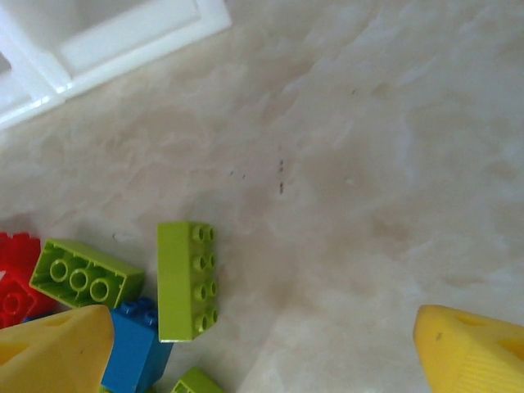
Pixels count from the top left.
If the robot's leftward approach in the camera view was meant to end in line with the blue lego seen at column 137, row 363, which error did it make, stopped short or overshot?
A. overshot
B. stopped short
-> B
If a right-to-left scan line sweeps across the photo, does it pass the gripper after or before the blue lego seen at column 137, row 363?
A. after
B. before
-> B
